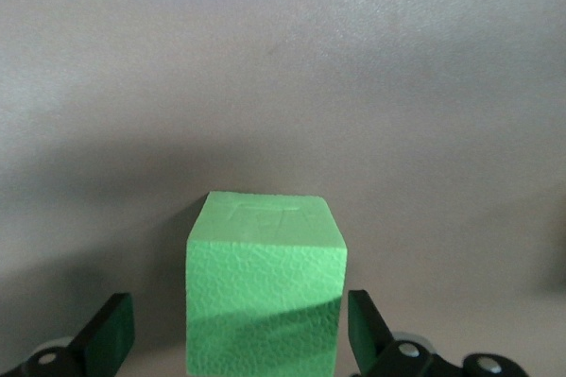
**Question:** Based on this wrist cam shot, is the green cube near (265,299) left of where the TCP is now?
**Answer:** no

